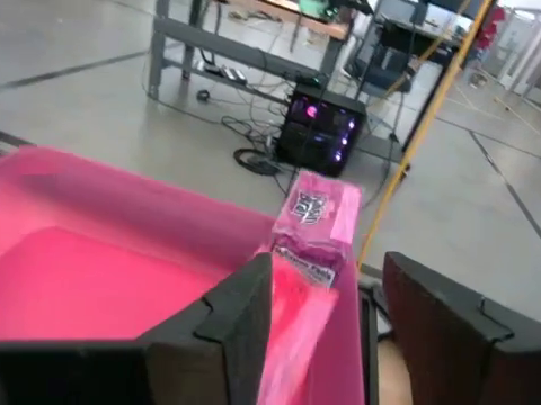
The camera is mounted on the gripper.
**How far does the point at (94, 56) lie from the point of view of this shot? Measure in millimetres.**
It's about 3050 millimetres away.

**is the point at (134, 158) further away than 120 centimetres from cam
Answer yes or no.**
Yes

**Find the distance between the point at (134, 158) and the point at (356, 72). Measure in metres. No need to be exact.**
Just about 1.74 metres.

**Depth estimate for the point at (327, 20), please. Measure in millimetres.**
I'd estimate 2297 millimetres.

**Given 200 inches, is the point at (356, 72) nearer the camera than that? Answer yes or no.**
Yes

